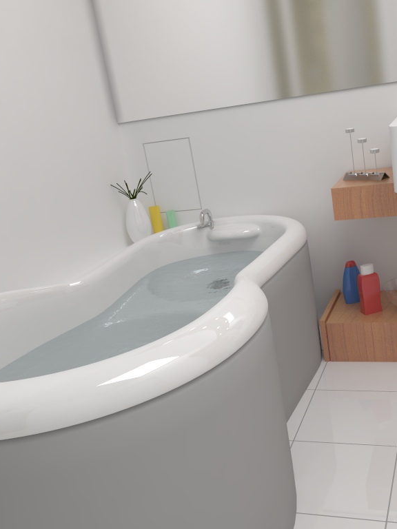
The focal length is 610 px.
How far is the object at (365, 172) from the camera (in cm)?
231.6
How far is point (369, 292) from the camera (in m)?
2.431
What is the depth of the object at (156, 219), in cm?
291.4
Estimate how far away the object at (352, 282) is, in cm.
259.0
